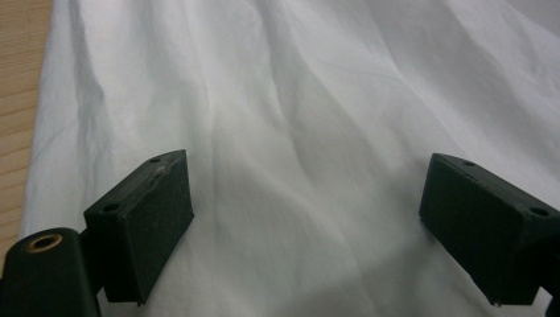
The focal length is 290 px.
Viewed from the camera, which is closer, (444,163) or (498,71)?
(444,163)

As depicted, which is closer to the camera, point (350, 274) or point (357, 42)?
point (350, 274)

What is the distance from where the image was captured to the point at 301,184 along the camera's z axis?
133 millimetres

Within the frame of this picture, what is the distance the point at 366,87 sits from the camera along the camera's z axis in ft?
0.50

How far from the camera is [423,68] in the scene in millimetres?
163

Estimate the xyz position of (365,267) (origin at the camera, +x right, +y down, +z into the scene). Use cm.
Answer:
(3.6, 4.6, 12.0)

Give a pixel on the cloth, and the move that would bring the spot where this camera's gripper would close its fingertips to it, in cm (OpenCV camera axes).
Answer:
[297,164], offset (-0.1, -0.5, 2.3)

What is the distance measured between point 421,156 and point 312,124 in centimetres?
5.4

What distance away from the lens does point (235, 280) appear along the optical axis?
0.12 m

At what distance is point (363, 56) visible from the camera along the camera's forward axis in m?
0.17

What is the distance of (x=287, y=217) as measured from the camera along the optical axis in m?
0.12

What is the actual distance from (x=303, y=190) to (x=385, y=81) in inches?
3.05

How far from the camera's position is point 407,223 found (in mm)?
112

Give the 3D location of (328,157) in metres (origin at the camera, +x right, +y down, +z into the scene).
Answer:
(0.023, 0.000, 0.137)

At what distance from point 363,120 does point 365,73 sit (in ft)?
0.11

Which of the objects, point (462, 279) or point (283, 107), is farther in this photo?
point (283, 107)

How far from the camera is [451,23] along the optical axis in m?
0.17

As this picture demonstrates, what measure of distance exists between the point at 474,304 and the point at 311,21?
15.6 centimetres
